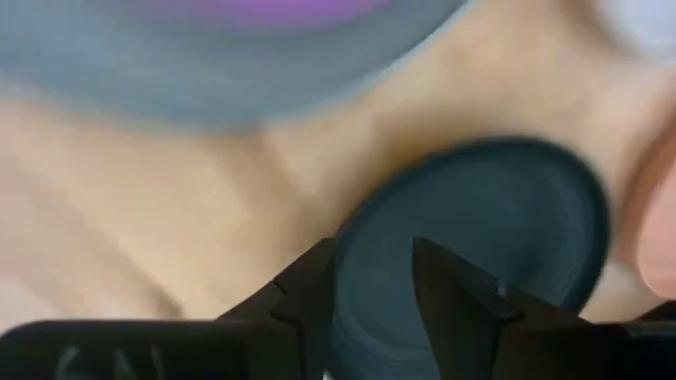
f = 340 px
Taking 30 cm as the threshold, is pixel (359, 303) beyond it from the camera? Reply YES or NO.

NO

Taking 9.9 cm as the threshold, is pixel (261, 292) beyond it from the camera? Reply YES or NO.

NO

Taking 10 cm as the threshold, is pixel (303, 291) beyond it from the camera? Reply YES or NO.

NO

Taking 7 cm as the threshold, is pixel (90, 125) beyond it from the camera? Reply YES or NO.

YES

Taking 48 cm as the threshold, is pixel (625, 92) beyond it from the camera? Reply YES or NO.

NO

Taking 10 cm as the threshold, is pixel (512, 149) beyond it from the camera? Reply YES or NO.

YES

